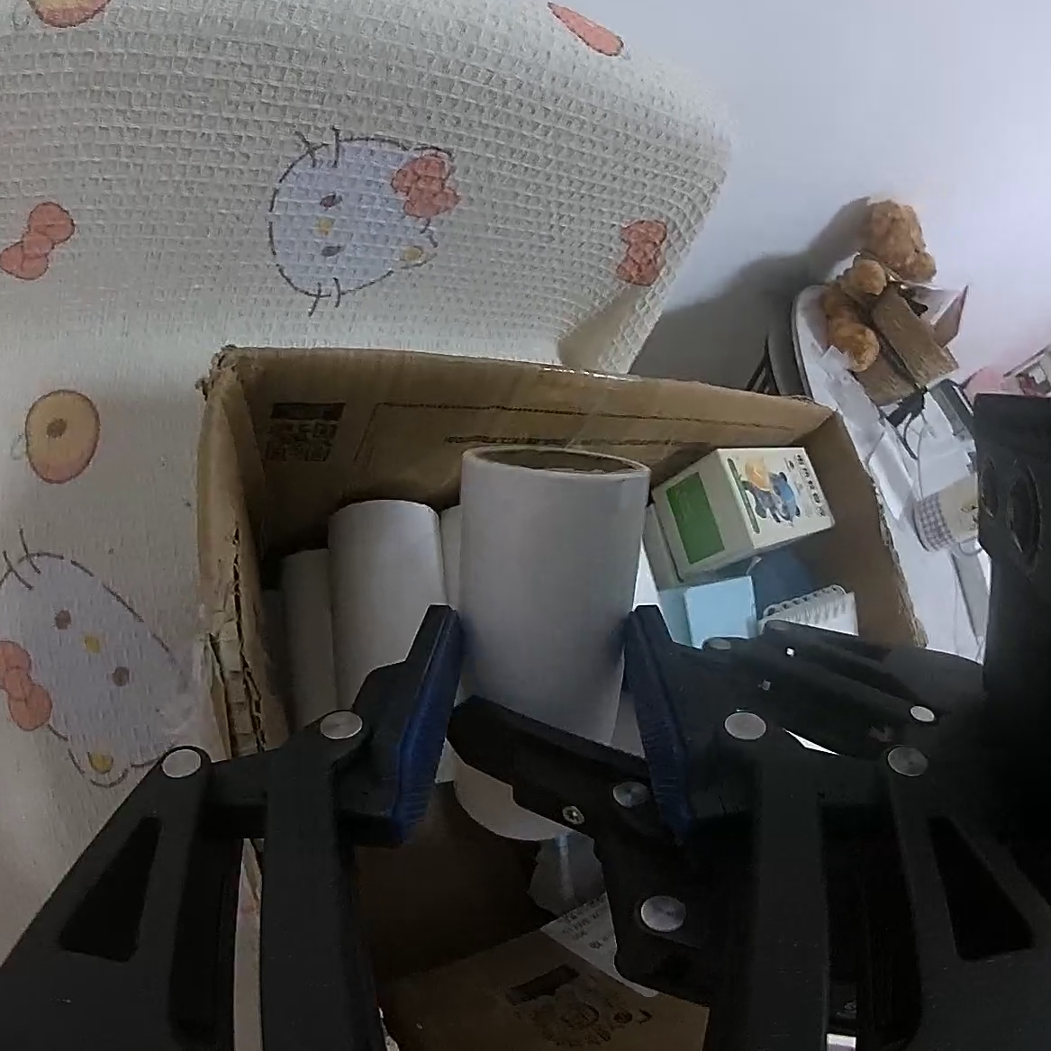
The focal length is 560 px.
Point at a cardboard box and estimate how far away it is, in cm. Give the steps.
Position in the image: (739, 503)
Edge pixels: (720, 449), (758, 552)
Span in the image = √((758 − 720)² + (552 − 449)²) = 110 px
Physical span ≈ 4.7 cm
Depth = focal length × physical span / span in the image = 560 × 4.7 / 110 = 23.9 cm
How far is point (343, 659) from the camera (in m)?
0.171
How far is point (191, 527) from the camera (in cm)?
25.5
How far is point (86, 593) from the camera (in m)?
0.209
